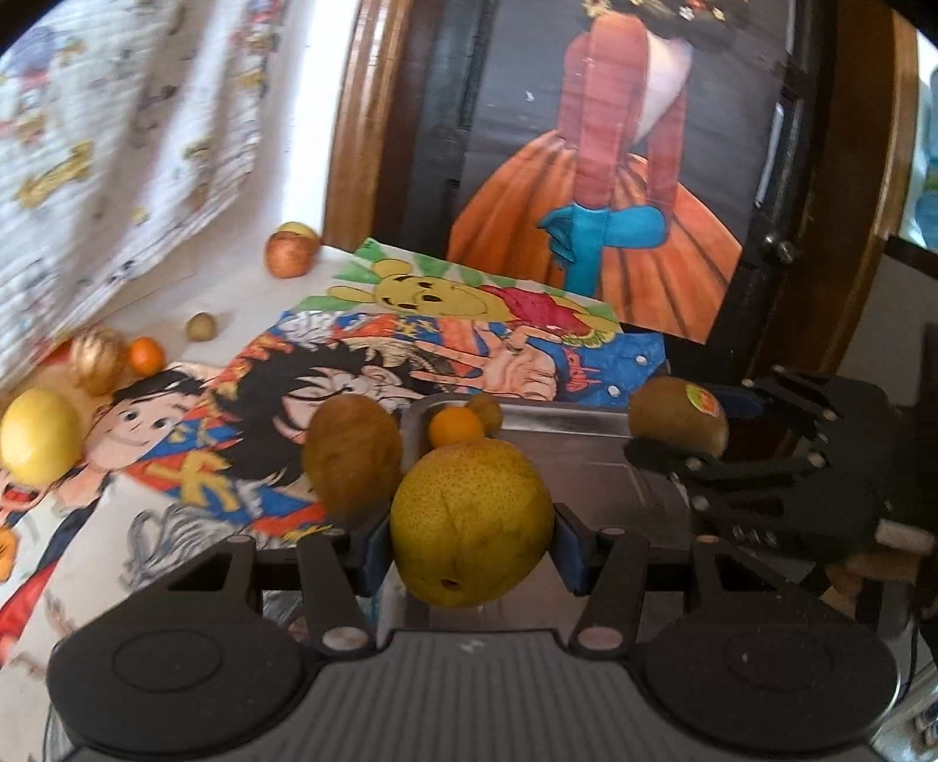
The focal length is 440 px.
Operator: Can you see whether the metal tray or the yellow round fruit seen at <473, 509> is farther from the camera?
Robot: The metal tray, I'd say.
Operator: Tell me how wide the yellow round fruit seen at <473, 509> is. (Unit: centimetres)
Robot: My estimate is 5.0 centimeters.
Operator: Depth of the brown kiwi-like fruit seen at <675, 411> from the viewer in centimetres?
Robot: 21.7 centimeters from the camera.
